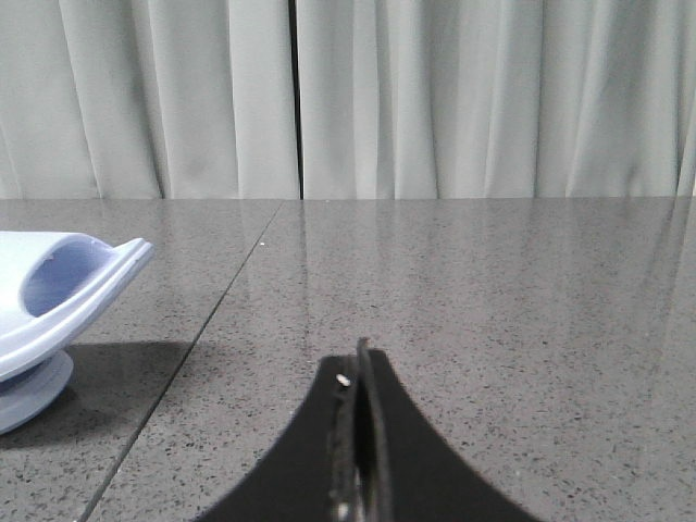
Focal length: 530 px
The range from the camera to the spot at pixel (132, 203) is 75.4 cm.
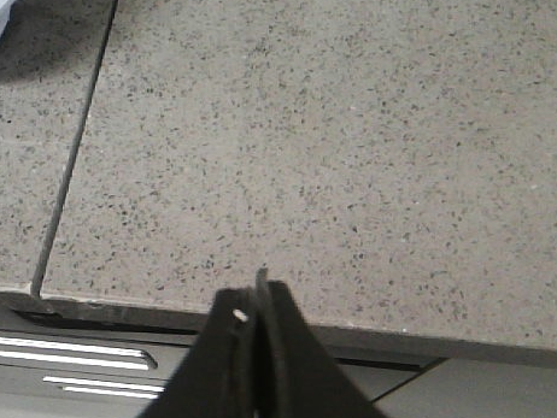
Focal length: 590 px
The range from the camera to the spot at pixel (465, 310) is 26.3 cm.
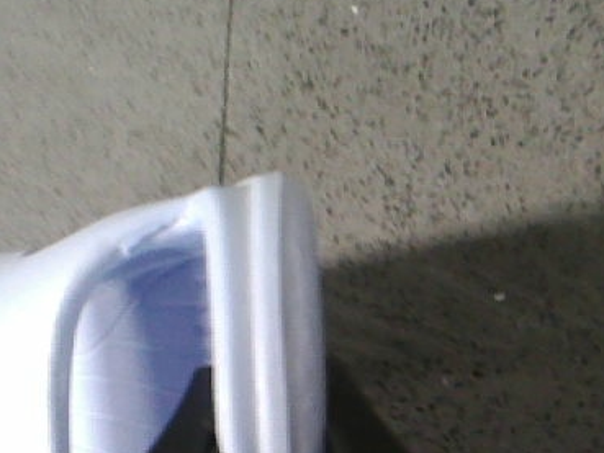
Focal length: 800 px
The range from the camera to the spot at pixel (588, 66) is 24.3 cm.
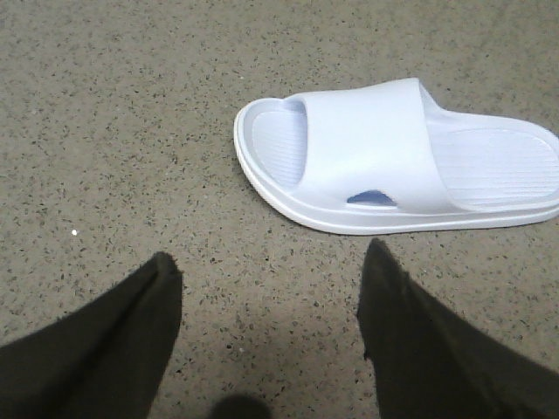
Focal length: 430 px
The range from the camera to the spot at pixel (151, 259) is 10.9 cm.
